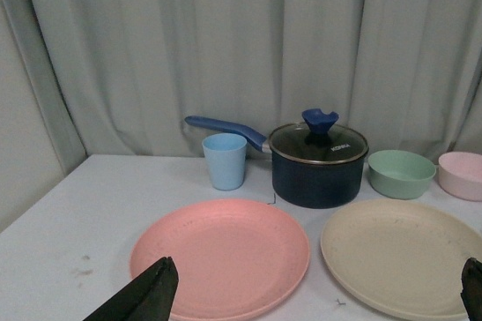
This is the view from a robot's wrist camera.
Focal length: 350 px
fingertips to the pink plate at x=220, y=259, forward component along the gripper's pointing direction only? No need to be exact. Tell me briefly. Approx. 0.28 metres.
In which direction and by how much should the end effector translate sideways to align with the pink plate? No need to be exact. Tell me briefly. 0.09 metres left to line up with the pink plate.
